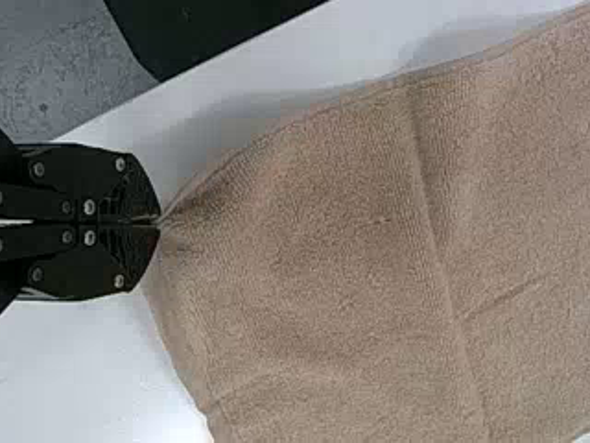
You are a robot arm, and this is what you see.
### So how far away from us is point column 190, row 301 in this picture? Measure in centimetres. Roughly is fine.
In this image, the depth of point column 190, row 301 is roughly 25 centimetres.

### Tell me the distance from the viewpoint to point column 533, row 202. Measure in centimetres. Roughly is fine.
Seen from the camera, point column 533, row 202 lies at a depth of 29 centimetres.

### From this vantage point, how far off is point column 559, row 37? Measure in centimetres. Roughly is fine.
The range from the camera to point column 559, row 37 is 26 centimetres.

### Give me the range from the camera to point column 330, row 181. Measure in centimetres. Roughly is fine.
The estimated depth of point column 330, row 181 from the camera is 25 centimetres.

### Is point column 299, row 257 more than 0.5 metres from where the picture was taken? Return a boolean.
False

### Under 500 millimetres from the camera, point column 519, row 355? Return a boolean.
True

